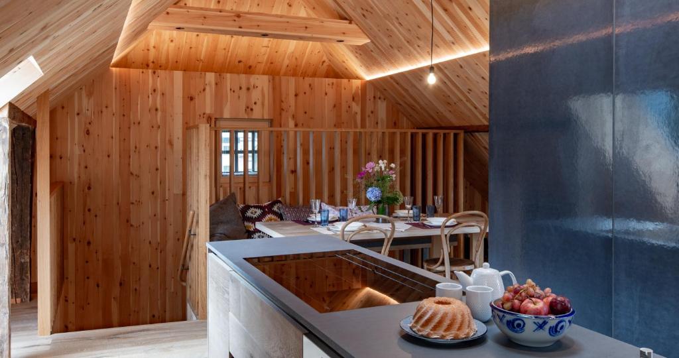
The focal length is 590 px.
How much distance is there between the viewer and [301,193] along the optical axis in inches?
246

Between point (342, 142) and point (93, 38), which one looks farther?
point (342, 142)

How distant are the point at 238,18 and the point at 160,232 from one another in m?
2.46

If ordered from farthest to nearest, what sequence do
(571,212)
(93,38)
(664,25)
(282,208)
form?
1. (282,208)
2. (93,38)
3. (571,212)
4. (664,25)

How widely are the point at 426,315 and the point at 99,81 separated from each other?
5657 millimetres

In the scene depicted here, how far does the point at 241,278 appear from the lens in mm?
2373

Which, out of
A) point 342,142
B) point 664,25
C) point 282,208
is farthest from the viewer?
point 342,142

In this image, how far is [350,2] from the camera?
593cm

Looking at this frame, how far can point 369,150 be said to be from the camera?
7.20 m

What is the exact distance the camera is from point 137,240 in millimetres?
6375

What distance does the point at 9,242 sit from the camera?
11.1ft

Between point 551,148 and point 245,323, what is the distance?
139 cm

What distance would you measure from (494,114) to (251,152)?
467 cm

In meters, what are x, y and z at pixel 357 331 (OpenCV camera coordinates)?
(0.05, 0.40, 1.54)

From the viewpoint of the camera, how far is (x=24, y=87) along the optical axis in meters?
3.38

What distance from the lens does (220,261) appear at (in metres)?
2.75

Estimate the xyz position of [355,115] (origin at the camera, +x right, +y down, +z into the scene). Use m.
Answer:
(0.19, -0.78, 7.34)

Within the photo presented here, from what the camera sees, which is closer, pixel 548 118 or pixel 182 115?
pixel 548 118

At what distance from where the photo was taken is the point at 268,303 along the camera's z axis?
202 cm

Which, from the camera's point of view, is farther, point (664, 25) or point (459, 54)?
point (459, 54)

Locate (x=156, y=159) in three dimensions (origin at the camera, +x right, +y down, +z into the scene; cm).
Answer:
(-198, -21, 642)

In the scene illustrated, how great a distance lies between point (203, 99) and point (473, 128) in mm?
2983

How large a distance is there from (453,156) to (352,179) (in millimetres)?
1430
